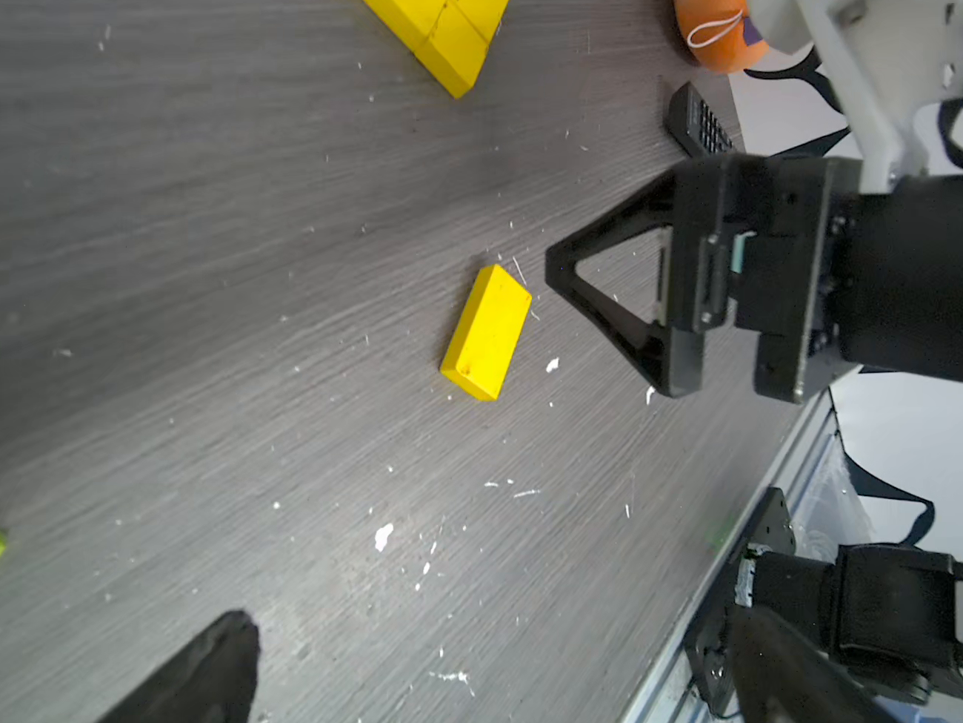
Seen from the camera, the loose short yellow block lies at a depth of 10 inches.
